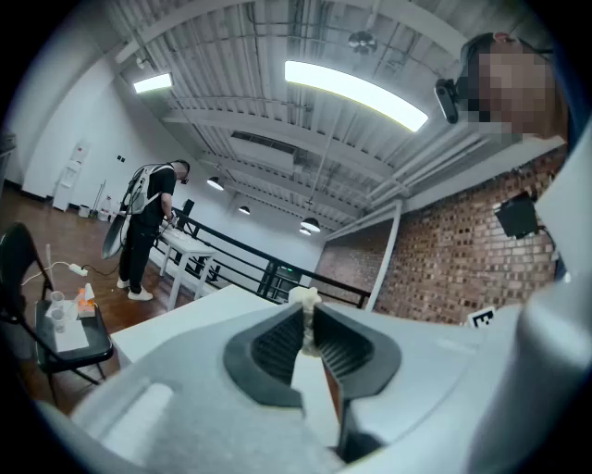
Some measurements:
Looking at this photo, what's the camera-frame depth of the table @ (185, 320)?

~0.36 metres

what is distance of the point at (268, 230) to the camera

~4.83 metres

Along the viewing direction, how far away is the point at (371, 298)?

~1.79 metres

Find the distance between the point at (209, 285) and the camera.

~1.98 metres

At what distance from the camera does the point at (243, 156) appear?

~2.93 metres

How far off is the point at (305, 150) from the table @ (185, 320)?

~2.76 metres

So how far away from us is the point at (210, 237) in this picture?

~4.47 metres

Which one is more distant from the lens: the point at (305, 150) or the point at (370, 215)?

the point at (370, 215)

